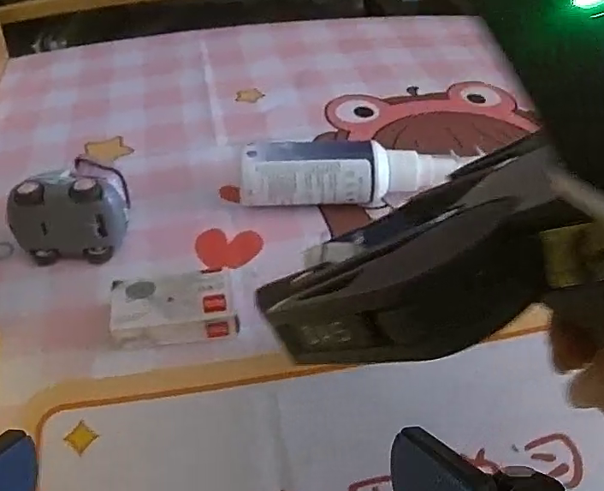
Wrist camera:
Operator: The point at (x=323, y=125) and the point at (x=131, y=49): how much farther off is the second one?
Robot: Roughly 9.6 centimeters.
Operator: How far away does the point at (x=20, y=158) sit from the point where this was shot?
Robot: Roughly 38.1 centimeters.
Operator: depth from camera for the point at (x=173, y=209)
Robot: Roughly 33.8 centimeters.
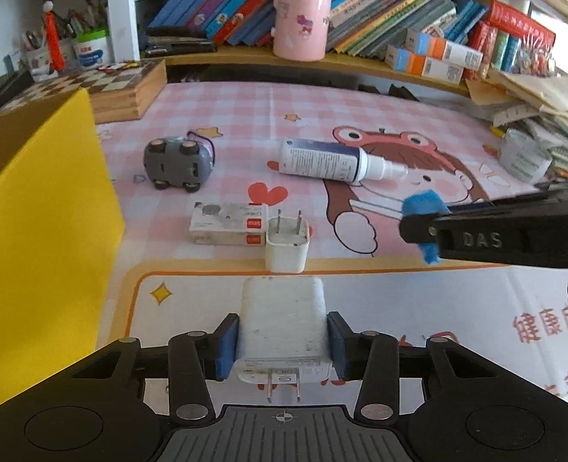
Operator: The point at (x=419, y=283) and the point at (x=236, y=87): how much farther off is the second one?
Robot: Roughly 22.8 centimeters.
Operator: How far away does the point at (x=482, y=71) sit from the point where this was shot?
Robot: Roughly 45.8 centimeters.
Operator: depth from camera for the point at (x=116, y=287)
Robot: Roughly 18.7 centimeters.
